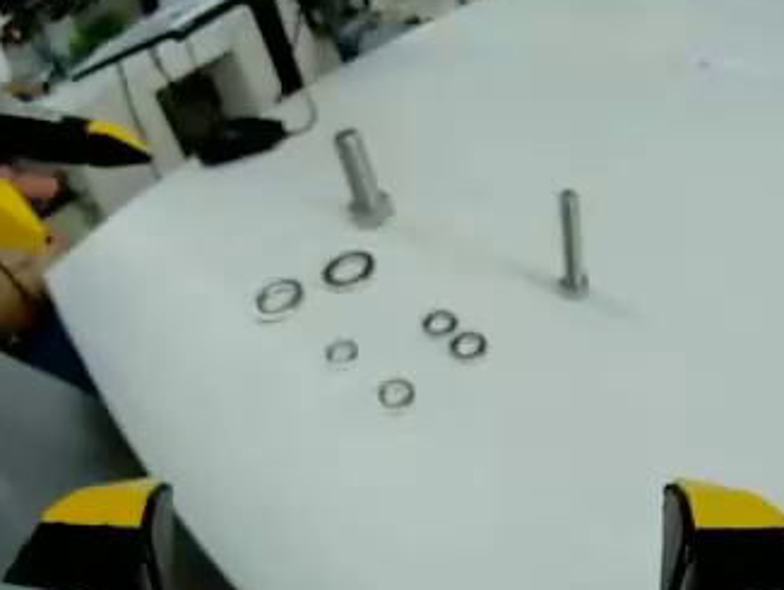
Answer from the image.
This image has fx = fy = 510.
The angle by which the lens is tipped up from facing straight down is 50 deg.
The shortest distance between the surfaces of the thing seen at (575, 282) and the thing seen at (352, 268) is 119 mm.
